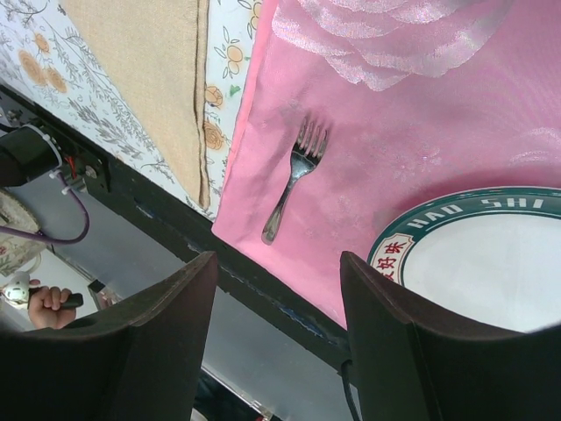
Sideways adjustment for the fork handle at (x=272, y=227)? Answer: 0.7 centimeters to the left, roughly.
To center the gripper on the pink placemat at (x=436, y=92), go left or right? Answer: That's right.
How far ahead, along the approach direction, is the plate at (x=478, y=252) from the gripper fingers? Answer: 4.5 centimeters in the pointing direction.
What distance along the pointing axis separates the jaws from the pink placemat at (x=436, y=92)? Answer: 8.4 centimeters or so.
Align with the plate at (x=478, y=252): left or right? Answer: The plate at (x=478, y=252)? right.
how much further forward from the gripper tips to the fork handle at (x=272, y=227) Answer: 11.8 centimeters.
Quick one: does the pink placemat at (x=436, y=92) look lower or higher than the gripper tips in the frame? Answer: The pink placemat at (x=436, y=92) is higher in the frame.
